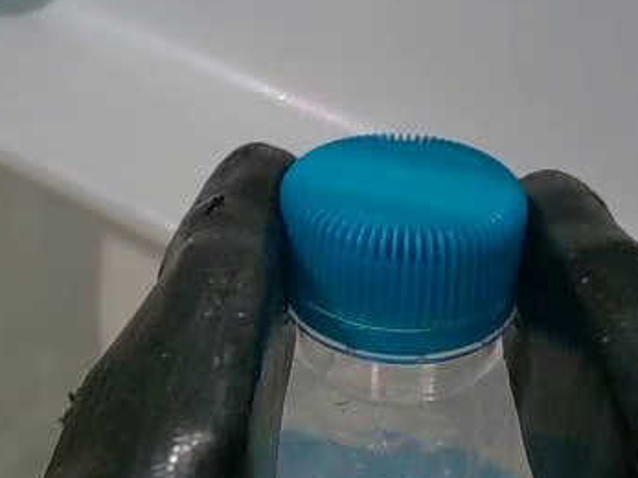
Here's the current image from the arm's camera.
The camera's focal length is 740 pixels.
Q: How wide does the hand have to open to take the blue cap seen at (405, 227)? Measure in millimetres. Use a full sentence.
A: The width of the blue cap seen at (405, 227) is 26 mm.
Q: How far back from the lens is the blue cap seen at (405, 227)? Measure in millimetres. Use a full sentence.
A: Along the camera's viewing axis, the blue cap seen at (405, 227) is 78 mm out.
